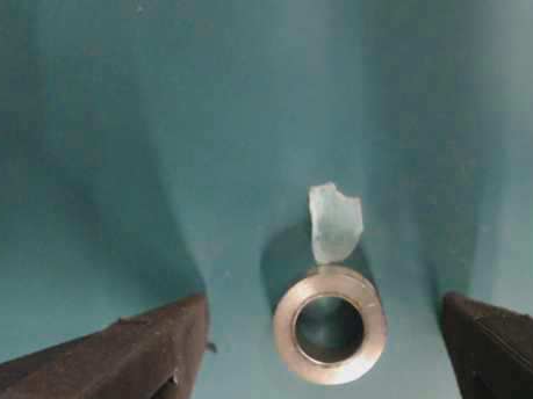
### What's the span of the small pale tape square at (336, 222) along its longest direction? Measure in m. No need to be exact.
0.02 m

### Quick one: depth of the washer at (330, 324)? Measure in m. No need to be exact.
0.17 m

